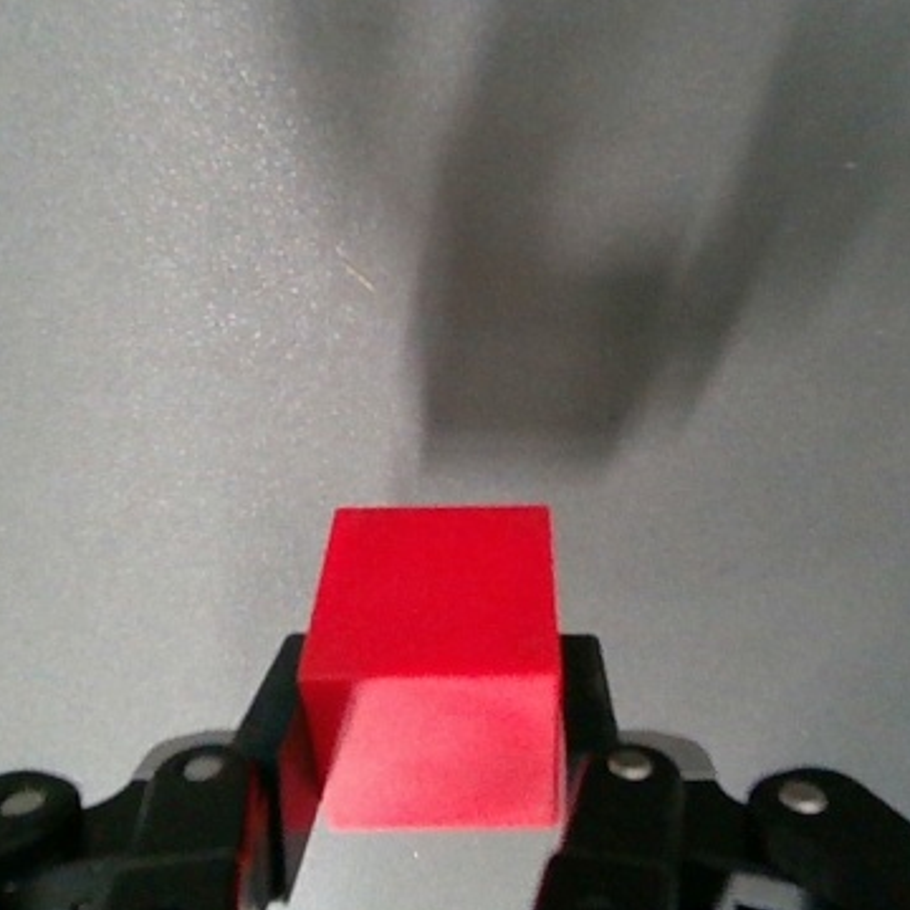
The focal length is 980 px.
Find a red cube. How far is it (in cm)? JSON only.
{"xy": [430, 673], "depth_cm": 12.4}
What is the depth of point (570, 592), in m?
0.207
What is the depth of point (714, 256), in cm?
16.5
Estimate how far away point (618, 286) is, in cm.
16.9
